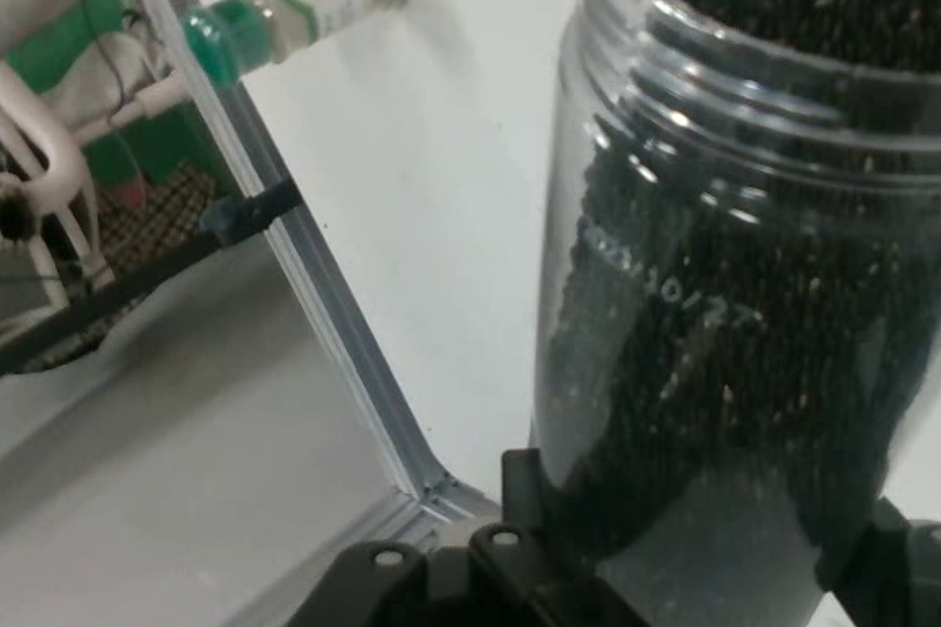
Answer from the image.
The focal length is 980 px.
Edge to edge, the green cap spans 34 millimetres.
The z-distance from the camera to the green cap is 429 millimetres.
